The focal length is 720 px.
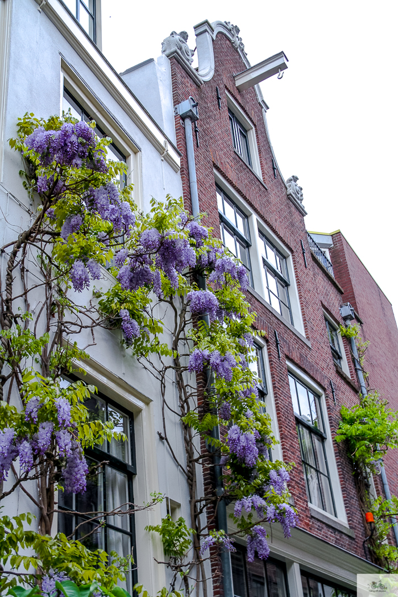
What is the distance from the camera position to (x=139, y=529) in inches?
308

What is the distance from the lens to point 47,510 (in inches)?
239

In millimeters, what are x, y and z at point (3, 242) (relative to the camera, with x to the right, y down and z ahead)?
(-1872, -535, 6871)

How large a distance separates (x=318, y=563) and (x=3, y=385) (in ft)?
25.3

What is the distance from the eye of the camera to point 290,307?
615 inches

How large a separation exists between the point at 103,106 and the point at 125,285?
10.5ft

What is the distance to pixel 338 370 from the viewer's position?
16625 millimetres

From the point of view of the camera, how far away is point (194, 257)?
8414 millimetres

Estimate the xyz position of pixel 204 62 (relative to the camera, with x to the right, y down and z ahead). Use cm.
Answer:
(13, -497, 1517)

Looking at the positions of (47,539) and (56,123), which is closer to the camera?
(47,539)

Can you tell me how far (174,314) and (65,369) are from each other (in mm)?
2928

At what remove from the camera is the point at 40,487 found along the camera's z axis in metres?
6.05

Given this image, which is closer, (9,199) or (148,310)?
(9,199)

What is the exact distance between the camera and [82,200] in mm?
7105

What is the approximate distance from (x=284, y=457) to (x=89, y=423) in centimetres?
656

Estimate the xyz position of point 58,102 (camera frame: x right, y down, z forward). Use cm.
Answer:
(-169, -236, 868)

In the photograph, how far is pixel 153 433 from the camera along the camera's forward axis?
8461 millimetres

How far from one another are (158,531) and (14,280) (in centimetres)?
313

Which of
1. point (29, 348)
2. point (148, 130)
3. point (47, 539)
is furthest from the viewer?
point (148, 130)

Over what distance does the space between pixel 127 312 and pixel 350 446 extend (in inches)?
331

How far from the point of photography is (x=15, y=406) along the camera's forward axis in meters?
6.20

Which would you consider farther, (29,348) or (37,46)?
(37,46)

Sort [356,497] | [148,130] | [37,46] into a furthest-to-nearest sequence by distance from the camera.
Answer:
[356,497], [148,130], [37,46]
